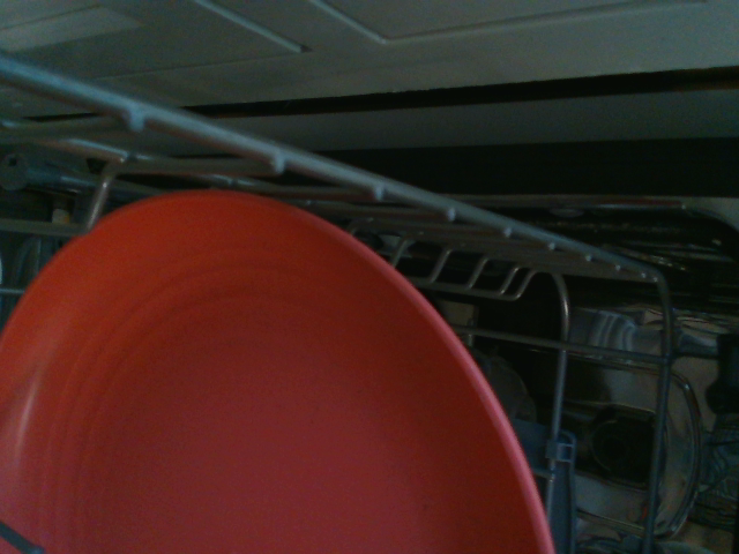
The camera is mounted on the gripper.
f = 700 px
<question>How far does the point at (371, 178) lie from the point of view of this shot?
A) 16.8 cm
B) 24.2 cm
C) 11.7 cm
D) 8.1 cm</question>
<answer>A</answer>
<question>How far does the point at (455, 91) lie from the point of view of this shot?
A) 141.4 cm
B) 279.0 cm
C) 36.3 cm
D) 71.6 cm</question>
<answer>C</answer>
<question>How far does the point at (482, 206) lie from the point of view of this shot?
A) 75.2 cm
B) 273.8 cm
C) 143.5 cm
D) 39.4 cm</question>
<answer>D</answer>
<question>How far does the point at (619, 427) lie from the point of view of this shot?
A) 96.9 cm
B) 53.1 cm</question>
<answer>A</answer>
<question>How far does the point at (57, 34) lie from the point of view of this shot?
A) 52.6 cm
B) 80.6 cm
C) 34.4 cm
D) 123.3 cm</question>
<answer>C</answer>
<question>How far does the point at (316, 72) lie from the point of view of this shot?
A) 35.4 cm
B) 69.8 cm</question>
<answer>A</answer>
